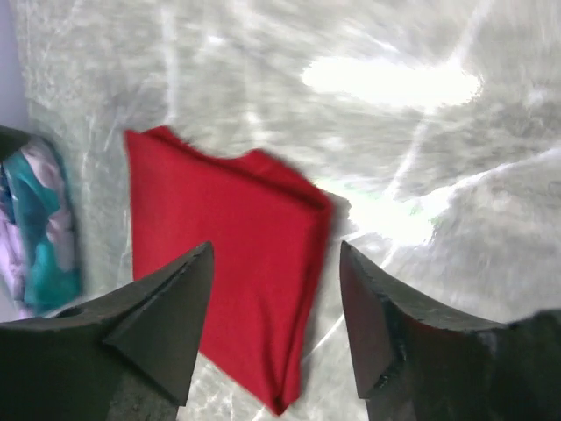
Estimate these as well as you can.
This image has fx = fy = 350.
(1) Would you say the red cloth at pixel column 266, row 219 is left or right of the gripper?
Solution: Left, that's it.
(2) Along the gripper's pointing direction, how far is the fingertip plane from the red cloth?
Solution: Close to 83 mm.
